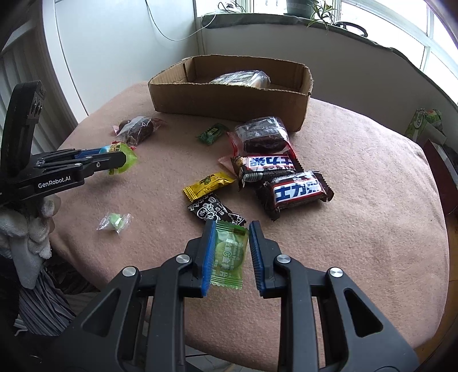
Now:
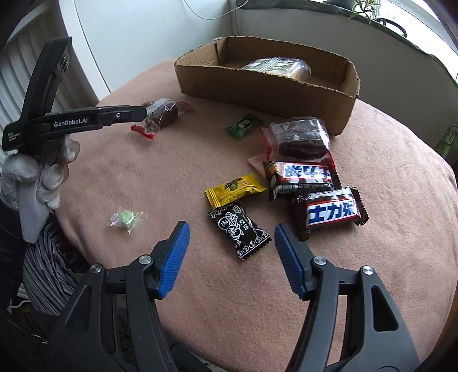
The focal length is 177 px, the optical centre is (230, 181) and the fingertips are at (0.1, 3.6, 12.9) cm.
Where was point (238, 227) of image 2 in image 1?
[215, 214]
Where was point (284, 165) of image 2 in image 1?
[249, 158]
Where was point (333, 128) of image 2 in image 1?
[293, 125]
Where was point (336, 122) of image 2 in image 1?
[295, 120]
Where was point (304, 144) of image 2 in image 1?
[265, 139]
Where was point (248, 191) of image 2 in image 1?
[220, 183]
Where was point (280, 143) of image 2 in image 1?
[244, 141]
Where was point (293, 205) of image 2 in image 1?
[261, 190]
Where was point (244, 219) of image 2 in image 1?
[219, 207]
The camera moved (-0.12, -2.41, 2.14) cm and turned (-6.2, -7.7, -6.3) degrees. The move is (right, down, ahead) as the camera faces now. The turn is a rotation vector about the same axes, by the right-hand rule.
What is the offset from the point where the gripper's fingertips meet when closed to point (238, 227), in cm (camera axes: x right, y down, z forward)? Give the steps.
In image 1: (215, 214)
Lens distortion: small
With the camera's turn undone = (215, 214) rotated by (6.2, 7.7, 6.3) degrees = (236, 194)
Parallax in y = 194 - 227 = -33 px
Pixels from centre = 194 - 181 = 13 px
Depth = (focal length * move down - pixels from centre * move ahead) / parallax = (177 * (-2.41) - 13 * 2.14) / (-33) = (-426.57 - 27.82) / (-33) = -454.39 / (-33) = 13.8 cm
Right of the camera = (x - centre x) * depth / focal length = (238 - 230) * 13.8 / 177 = 0.6 cm
Down from the camera = (y - centre y) * depth / focal length = (227 - 181) * 13.8 / 177 = 3.6 cm
Offset = (right, down, depth) - fingertips = (0.6, 3.6, 13.8) - (0.1, 3.6, 12.9) = (0.5, 0.0, 0.9) cm
If I closed now, would that point be between the fingertips? maybe
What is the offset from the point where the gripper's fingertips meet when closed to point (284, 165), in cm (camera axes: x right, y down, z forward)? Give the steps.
In image 1: (249, 158)
Lens distortion: small
With the camera's turn undone = (249, 158) rotated by (6.2, 7.7, 6.3) degrees = (278, 141)
Parallax in y = 141 - 165 = -24 px
Pixels from centre = 141 - 181 = -40 px
Depth = (focal length * move down - pixels from centre * move ahead) / parallax = (177 * (-2.41) - (-40) * 2.14) / (-24) = (-426.57 - (-85.6)) / (-24) = -340.97 / (-24) = 14.2 cm
Right of the camera ≈ 4.5 cm
Down from the camera ≈ -1.3 cm
Offset = (right, down, depth) - fingertips = (4.5, -1.3, 14.2) - (0.1, 3.6, 12.9) = (4.4, -4.9, 1.3) cm
If I closed now, would that point be between the fingertips? no
